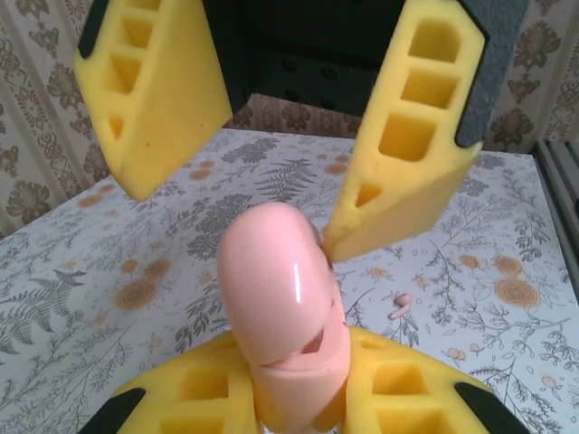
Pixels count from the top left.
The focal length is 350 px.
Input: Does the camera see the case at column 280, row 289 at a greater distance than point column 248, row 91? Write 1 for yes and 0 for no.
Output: 0
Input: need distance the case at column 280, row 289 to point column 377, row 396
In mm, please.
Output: Approximately 25mm.
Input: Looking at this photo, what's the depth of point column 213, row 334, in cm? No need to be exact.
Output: Maybe 34cm.
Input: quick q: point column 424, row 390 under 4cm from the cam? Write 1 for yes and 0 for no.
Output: 0
